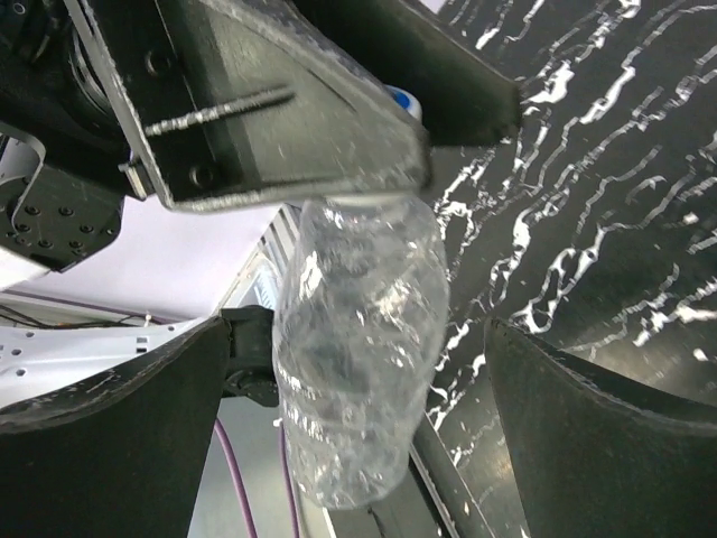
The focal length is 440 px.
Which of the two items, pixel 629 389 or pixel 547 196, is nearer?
pixel 629 389

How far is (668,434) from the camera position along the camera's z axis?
0.198 ft

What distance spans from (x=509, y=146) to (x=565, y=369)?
36.0 centimetres

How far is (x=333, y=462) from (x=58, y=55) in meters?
0.204

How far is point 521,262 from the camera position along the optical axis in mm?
373

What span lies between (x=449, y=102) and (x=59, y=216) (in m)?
0.197

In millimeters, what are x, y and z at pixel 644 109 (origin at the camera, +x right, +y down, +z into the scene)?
(214, -125, 330)

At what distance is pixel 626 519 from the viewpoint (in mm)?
73

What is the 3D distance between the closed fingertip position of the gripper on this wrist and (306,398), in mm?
37

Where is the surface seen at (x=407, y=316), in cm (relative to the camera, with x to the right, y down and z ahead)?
(1.4, 1.4, 14.1)

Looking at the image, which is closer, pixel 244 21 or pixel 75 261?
pixel 244 21

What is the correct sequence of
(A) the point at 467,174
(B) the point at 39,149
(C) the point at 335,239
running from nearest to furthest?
(C) the point at 335,239 < (B) the point at 39,149 < (A) the point at 467,174

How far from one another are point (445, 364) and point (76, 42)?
34.8 centimetres

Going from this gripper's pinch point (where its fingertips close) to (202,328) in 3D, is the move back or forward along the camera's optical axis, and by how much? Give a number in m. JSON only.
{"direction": "back", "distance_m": 0.019}

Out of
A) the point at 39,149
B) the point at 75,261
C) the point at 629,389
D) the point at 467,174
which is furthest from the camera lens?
the point at 467,174

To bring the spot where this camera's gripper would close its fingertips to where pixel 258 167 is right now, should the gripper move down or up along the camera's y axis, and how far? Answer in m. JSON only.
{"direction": "up", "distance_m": 0.047}

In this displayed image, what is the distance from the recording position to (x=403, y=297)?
13.6cm

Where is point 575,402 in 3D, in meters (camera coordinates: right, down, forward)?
(0.042, 0.026, 0.086)

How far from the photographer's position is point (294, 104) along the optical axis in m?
0.096

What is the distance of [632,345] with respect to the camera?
296 mm

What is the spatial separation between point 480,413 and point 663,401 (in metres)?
0.306

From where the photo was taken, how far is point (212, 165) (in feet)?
0.418

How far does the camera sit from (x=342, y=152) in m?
0.092

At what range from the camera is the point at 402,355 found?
0.494 feet

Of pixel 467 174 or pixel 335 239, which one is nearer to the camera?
pixel 335 239

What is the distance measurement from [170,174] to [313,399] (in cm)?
9.2

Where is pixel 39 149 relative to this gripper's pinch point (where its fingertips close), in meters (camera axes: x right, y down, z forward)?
(-0.139, -0.074, 0.040)
